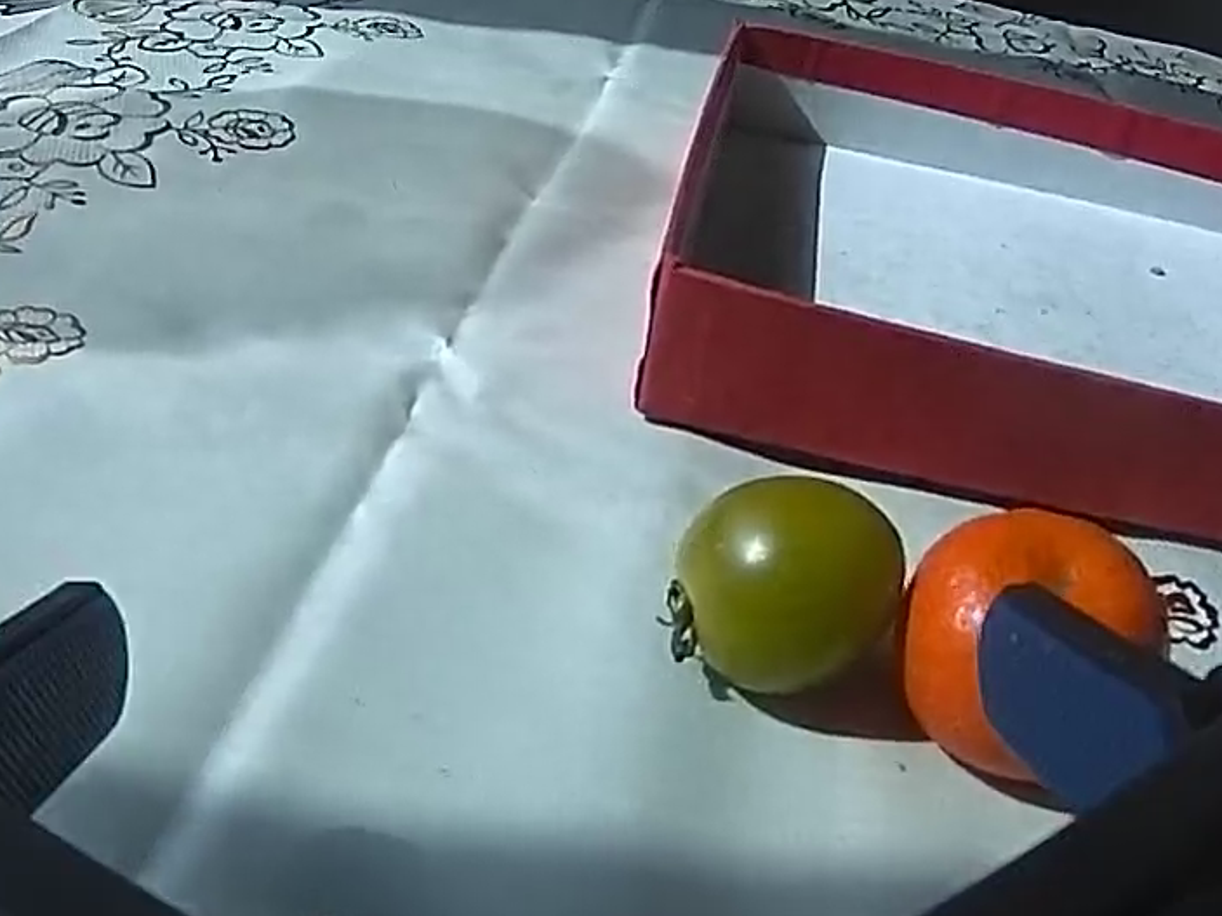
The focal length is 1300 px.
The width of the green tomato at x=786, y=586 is 35 mm.
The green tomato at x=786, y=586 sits 187 mm from the camera.
